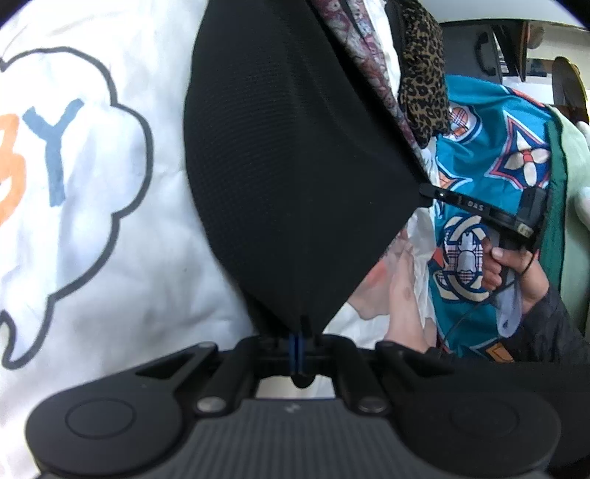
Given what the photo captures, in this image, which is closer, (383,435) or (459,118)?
(383,435)

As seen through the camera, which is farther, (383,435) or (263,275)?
(263,275)

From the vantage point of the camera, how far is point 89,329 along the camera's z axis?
0.307ft

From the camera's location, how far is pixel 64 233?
0.276 feet

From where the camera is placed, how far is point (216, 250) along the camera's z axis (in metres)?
0.139

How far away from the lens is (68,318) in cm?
8.6

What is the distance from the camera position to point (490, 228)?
12.29 inches

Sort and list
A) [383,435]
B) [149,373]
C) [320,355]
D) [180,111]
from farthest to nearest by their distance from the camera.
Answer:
[180,111]
[320,355]
[149,373]
[383,435]

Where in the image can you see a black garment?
[288,165]

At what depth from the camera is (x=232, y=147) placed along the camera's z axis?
0.421 feet

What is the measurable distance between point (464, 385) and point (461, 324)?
605 mm

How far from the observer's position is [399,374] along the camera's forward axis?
0.236ft

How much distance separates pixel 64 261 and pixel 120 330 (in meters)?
0.042

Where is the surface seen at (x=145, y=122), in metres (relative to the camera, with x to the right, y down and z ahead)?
(-0.073, -0.067, 0.108)

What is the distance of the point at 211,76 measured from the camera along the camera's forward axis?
0.390 ft

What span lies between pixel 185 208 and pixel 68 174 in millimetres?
64

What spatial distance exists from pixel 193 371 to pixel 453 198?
1.192 feet

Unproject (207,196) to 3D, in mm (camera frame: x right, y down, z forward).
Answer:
(-43, -31, 130)
